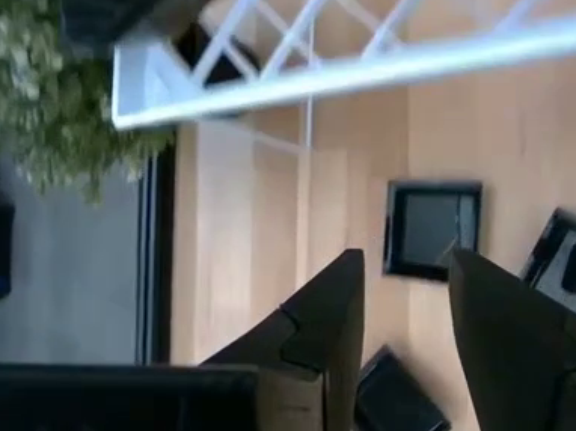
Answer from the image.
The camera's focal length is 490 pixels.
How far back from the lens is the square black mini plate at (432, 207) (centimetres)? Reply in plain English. Measured from the camera, the square black mini plate at (432, 207) is 30.7 cm away.
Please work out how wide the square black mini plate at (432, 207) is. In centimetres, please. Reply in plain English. The true width of the square black mini plate at (432, 207) is 6.0 cm.
